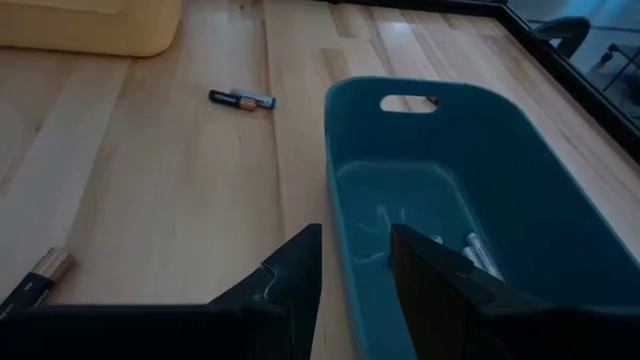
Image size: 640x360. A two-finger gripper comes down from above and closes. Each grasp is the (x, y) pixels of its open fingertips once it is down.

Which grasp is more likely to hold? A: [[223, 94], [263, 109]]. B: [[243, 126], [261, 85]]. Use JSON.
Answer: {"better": "B", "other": "too_narrow"}

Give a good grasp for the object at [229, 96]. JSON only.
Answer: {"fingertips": [[235, 115], [250, 89]]}

